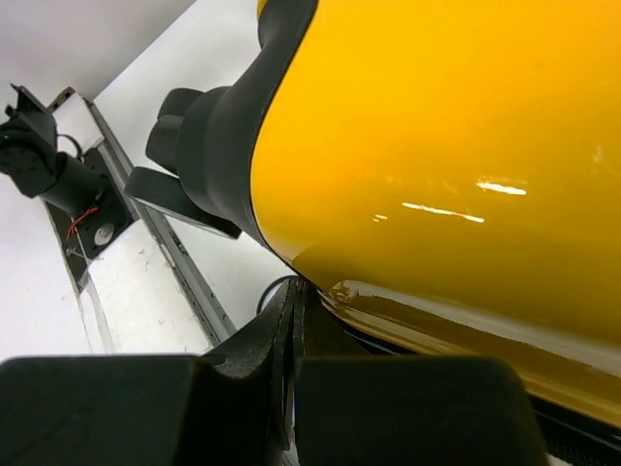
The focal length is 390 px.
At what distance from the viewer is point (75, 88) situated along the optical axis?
0.681 metres

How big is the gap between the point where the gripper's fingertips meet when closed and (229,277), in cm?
22.1

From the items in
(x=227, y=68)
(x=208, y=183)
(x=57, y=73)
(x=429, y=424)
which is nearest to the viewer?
(x=429, y=424)

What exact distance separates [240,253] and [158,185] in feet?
0.700

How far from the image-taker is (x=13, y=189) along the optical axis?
63.1 centimetres

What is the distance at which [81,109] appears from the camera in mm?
636

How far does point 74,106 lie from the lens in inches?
25.79

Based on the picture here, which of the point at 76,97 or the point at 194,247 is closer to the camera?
the point at 194,247

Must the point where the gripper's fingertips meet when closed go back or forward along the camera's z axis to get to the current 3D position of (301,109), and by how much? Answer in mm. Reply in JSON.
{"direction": "back", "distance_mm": 69}

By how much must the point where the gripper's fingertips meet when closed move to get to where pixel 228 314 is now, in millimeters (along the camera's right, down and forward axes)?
(-69, 50, 192)

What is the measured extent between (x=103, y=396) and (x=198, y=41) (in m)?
0.646

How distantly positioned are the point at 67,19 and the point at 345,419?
0.796 m

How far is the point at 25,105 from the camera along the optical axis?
40.0cm

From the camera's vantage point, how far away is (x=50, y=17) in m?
0.602

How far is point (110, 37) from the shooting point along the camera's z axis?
659mm

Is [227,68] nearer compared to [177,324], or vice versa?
[177,324]

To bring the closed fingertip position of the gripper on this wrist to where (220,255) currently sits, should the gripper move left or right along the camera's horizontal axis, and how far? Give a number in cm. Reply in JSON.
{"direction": "left", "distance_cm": 8.4}

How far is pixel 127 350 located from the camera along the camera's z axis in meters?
0.372

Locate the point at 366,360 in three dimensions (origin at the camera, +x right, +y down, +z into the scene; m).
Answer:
(0.005, 0.011, 0.033)

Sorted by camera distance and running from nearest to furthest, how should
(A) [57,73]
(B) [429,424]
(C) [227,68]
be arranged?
1. (B) [429,424]
2. (C) [227,68]
3. (A) [57,73]

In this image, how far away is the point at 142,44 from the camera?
0.688 metres

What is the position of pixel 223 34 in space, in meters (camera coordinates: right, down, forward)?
(-0.129, -0.292, 0.552)

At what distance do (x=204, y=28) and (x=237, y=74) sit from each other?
161 millimetres

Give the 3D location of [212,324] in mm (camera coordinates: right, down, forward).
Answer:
(-90, 80, 344)

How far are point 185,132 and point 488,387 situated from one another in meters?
0.119

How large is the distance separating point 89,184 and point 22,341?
0.201m
